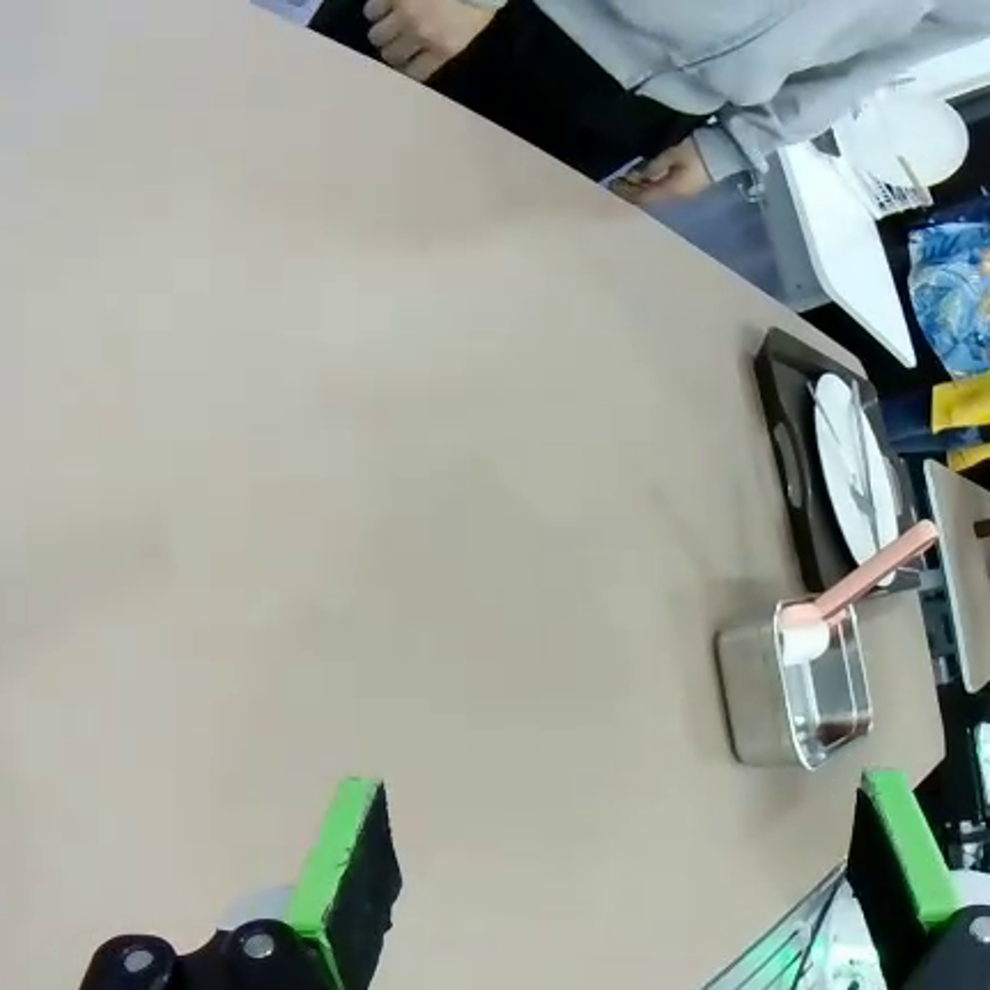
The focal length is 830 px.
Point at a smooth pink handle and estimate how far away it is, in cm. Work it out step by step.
Pixel: (917, 540)
Edges: (817, 613), (934, 527)
Span in pixels = √((934 − 817)² + (613 − 527)²) = 145 px
Physical span ≈ 11.1 cm
Depth = focal length × physical span / span in pixels = 830 × 11.1 / 145 = 63.5 cm
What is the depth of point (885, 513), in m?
1.014
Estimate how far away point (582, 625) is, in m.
0.482
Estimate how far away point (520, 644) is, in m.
0.434
